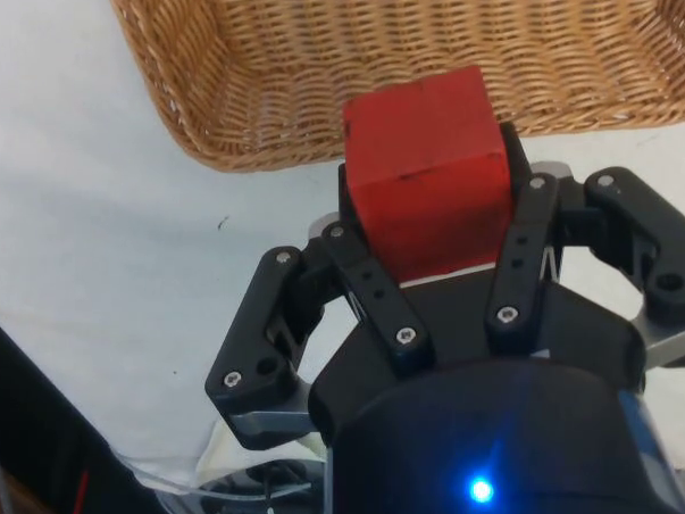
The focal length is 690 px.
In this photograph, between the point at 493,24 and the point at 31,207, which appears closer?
the point at 493,24

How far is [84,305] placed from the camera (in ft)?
1.935

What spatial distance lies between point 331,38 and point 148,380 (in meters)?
0.413

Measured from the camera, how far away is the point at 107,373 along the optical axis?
2.179 feet

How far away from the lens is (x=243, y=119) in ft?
1.306

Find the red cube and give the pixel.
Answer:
[426, 172]

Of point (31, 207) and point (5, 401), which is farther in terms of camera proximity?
point (5, 401)

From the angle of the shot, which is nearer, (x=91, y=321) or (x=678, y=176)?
(x=678, y=176)

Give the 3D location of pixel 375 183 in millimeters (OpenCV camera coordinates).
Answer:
(8, -18, 173)

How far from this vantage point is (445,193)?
176 millimetres

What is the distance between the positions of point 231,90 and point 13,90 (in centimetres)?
14.5

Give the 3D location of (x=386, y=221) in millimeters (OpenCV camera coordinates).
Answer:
(12, -9, 182)

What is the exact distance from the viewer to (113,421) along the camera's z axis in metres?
0.729

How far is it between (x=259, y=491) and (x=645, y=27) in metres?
0.649

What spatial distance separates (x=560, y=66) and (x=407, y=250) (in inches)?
9.61

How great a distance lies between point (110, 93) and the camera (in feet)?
1.433

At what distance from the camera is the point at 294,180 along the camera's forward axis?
484mm

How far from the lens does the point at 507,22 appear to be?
386 mm
